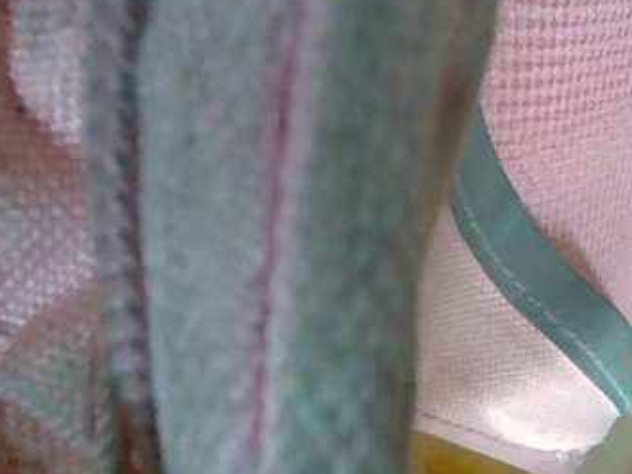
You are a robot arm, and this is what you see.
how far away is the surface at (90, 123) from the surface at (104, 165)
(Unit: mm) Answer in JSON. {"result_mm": 4}
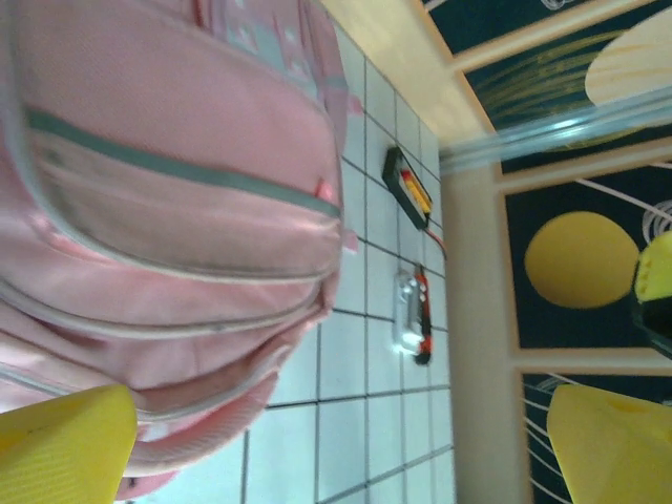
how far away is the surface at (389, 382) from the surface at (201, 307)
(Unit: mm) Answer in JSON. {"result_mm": 396}
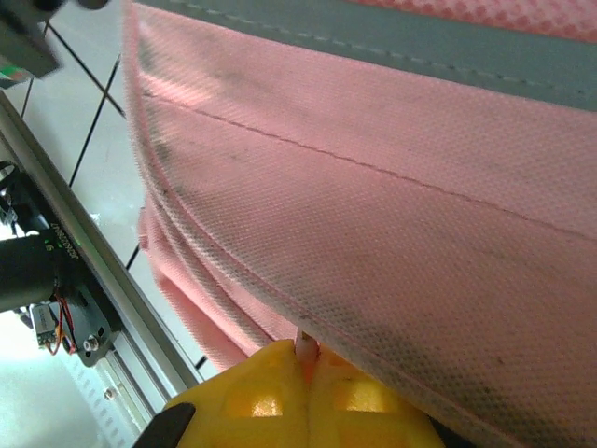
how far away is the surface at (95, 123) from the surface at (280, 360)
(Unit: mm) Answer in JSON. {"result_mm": 294}
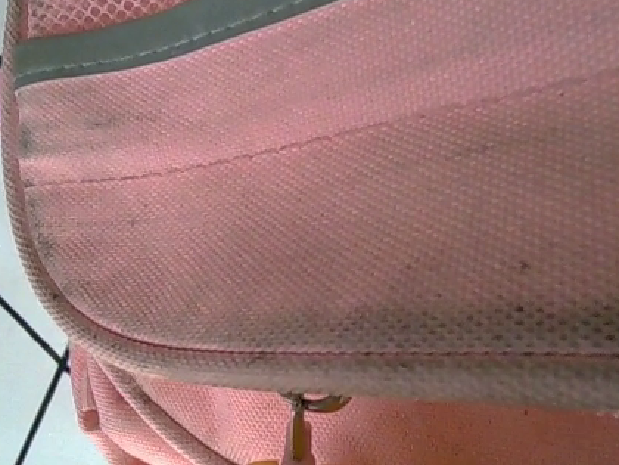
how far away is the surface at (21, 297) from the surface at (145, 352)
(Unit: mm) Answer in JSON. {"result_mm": 205}
